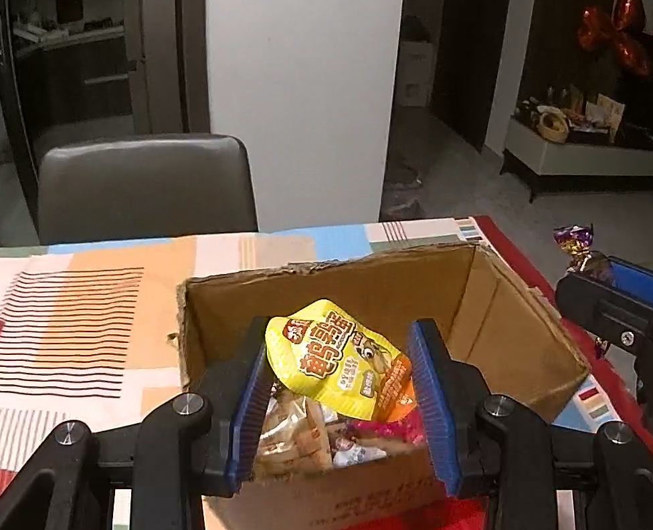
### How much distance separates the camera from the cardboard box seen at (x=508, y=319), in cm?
29.3 cm

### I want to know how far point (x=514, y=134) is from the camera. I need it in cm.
218.4 cm

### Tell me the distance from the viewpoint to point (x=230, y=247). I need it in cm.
54.2 cm

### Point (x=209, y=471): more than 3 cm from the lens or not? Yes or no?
yes

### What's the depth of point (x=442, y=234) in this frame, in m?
0.589 m

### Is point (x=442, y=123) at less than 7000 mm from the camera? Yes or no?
yes

